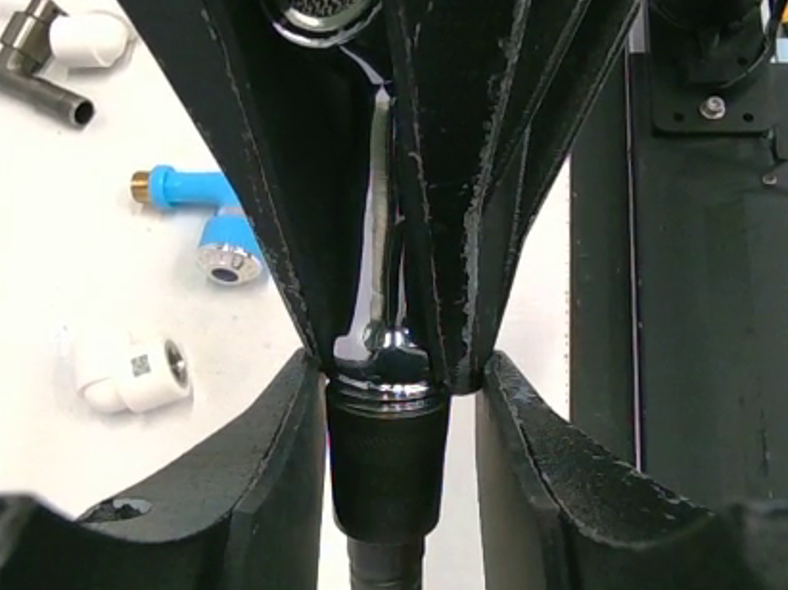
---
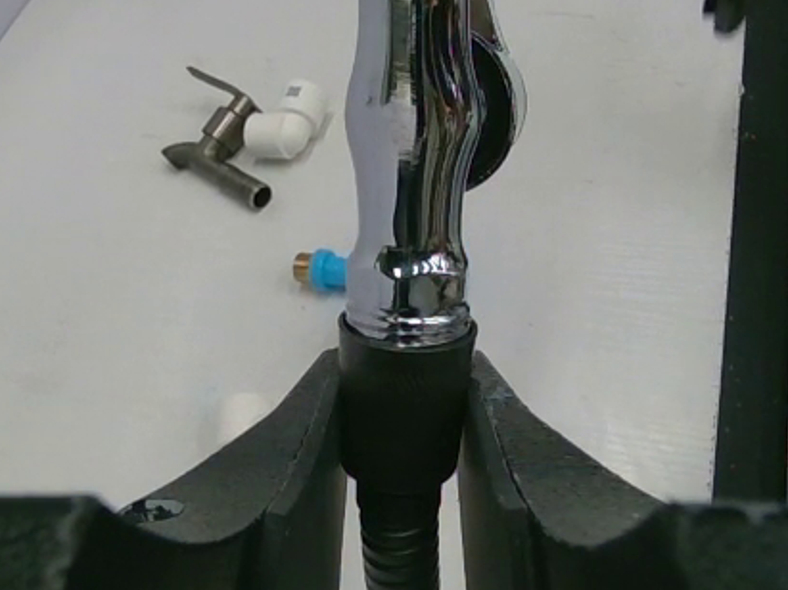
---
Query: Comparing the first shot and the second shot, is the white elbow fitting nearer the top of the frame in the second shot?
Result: Yes.
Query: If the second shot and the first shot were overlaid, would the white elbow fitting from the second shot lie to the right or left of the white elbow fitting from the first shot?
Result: Right.
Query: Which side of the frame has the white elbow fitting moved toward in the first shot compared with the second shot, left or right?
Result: Left.
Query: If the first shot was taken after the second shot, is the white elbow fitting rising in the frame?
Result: No.
